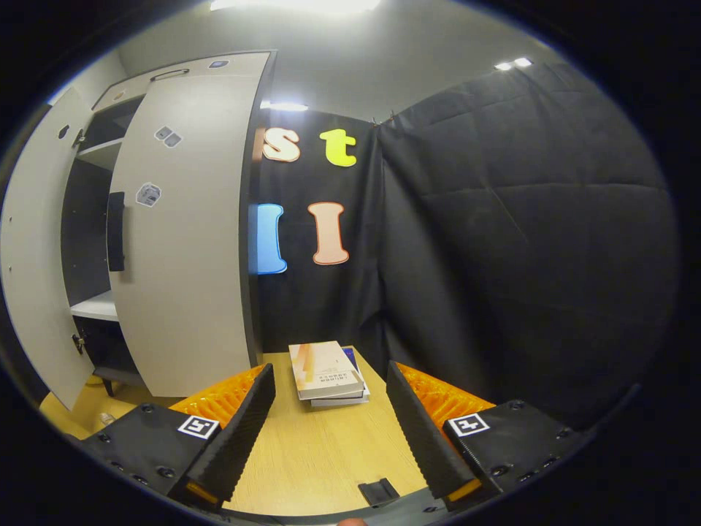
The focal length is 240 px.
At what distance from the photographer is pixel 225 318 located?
0.375 metres

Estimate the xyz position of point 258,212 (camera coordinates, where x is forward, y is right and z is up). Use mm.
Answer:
(781, -332, 215)

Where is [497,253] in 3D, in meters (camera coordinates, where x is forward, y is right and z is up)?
(0.650, 0.487, 0.039)

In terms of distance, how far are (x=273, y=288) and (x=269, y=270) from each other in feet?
0.355

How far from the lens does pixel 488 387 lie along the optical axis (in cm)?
63.3

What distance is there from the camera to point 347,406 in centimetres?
55.1

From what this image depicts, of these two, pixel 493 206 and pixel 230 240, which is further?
pixel 493 206

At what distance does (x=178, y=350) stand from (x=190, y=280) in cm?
17.9

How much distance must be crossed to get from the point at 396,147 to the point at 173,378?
4.505 feet

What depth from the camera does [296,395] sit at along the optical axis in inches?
22.74

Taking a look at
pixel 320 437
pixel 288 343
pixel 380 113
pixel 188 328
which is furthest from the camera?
pixel 380 113

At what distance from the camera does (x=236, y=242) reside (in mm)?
366

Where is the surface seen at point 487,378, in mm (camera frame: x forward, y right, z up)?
(650, 528, -478)

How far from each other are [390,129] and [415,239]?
73.5 cm

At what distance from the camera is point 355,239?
1101mm

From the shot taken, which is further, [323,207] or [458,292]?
[323,207]

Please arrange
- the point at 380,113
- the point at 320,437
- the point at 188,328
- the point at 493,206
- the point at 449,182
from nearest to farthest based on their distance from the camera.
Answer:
1. the point at 188,328
2. the point at 320,437
3. the point at 493,206
4. the point at 449,182
5. the point at 380,113

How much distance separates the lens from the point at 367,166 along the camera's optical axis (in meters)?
1.147

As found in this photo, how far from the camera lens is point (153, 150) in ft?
0.830

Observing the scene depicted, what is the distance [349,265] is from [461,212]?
569 millimetres

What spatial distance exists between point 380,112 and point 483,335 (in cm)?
148.2

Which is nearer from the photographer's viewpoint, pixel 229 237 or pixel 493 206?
pixel 229 237

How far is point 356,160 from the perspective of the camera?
1.127 metres
